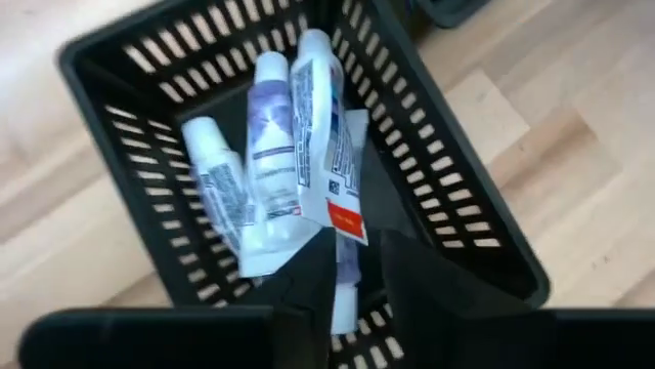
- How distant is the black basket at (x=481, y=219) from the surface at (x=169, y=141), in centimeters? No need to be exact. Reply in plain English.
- As the crow flies, the surface at (x=169, y=141) to the black basket at (x=481, y=219) is 14 centimeters.
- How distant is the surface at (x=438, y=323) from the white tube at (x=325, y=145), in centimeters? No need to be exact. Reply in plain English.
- As the crow flies, the white tube at (x=325, y=145) to the surface at (x=438, y=323) is 8 centimeters.
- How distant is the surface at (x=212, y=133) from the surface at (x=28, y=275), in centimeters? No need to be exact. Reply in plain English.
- As the crow flies, the surface at (x=28, y=275) to the surface at (x=212, y=133) is 11 centimeters.
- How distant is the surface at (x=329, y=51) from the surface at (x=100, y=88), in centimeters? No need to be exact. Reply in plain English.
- As the crow flies, the surface at (x=100, y=88) to the surface at (x=329, y=51) is 9 centimeters.
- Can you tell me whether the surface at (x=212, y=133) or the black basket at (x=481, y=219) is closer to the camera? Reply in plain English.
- Between the surface at (x=212, y=133) and the black basket at (x=481, y=219), the lens is nearest to the black basket at (x=481, y=219).
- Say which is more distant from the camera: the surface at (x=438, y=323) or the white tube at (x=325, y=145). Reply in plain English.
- For the surface at (x=438, y=323) versus the white tube at (x=325, y=145), the deeper object is the white tube at (x=325, y=145).
